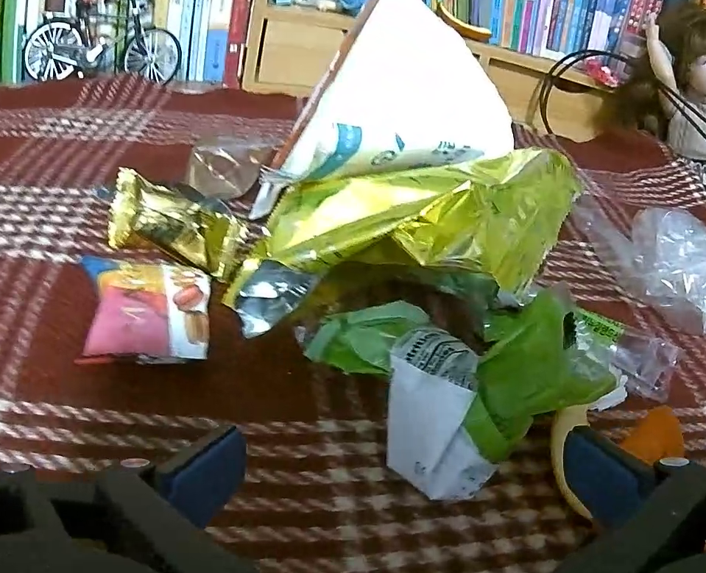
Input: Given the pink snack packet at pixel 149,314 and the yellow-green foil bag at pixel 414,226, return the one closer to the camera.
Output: the yellow-green foil bag
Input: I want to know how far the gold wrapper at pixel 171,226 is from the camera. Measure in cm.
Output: 25.1cm
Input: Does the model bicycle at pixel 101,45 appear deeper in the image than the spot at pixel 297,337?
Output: yes
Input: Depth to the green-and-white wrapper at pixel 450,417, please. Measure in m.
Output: 0.165m
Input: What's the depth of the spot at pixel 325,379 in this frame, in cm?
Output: 22.1cm
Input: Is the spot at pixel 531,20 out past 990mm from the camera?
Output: no
